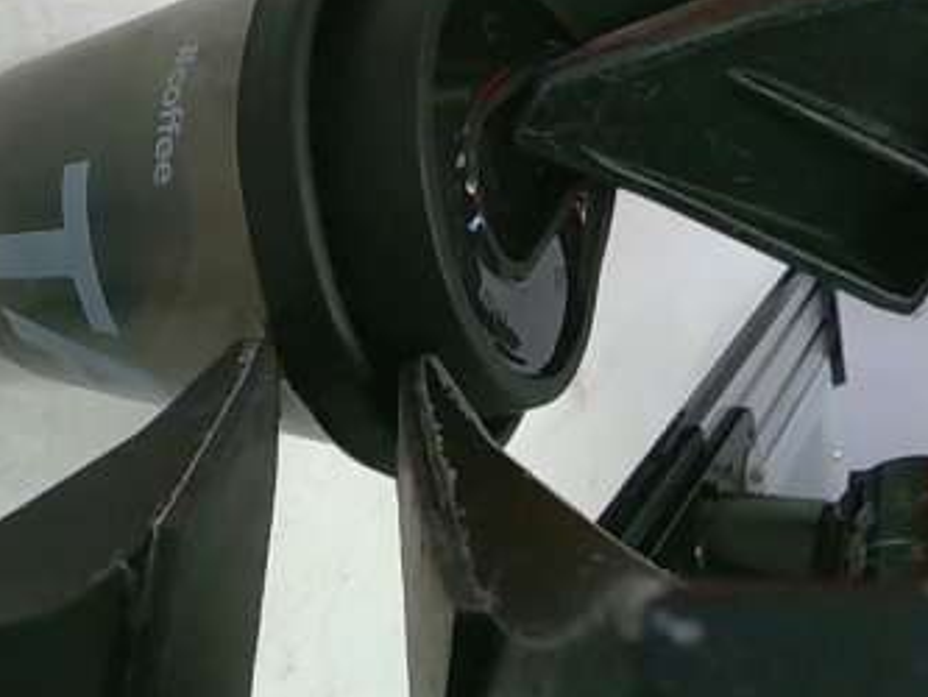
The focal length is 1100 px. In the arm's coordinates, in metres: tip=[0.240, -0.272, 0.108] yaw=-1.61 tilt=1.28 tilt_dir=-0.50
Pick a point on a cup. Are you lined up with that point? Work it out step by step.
Cup: pixel (98, 207)
Going straight down, the gripper lands at: (333, 373)
Offset right in the image ≈ -0.010 m
Offset up in the image ≈ 0.025 m
Image right, in the arm's axes = (cos(yaw), sin(yaw)) = (cos(-1.61), sin(-1.61)) = (-0.039, -0.999)
Image up, in the arm's axes = (-sin(yaw), cos(yaw)) = (0.999, -0.039)
Move = offset right * image right + offset up * image up = -0.010 * (-0.039, -0.999) + 0.025 * (0.999, -0.039) = (0.025, 0.009) m
Goal = tip + move = (0.240, -0.272) + (0.025, 0.009) = (0.265, -0.263) m
Length of the move = sqrt(0.025^2 + 0.009^2) = 0.027 m
Lined up (within 0.02 m)? 0.027 >= 0.02, so no
